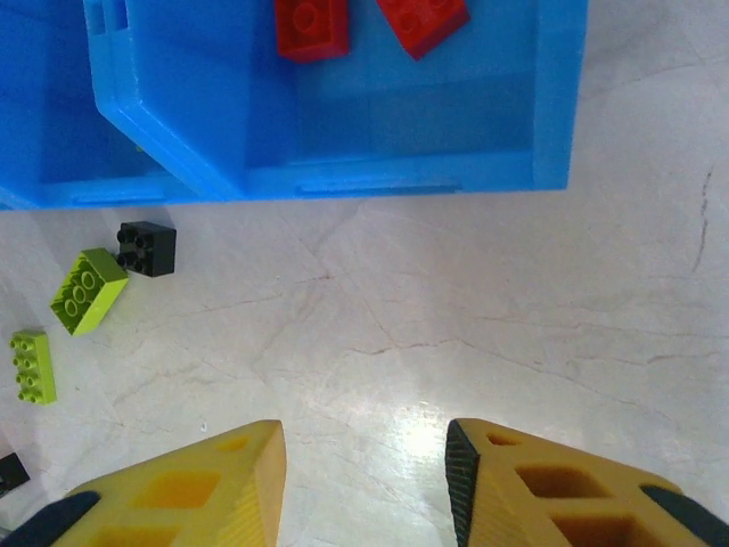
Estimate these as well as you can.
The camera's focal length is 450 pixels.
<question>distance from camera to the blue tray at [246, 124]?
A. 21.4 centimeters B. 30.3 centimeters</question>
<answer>A.</answer>
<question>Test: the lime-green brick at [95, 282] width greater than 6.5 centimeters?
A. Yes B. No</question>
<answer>B.</answer>
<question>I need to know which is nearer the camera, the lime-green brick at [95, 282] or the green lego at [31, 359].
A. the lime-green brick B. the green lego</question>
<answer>A.</answer>
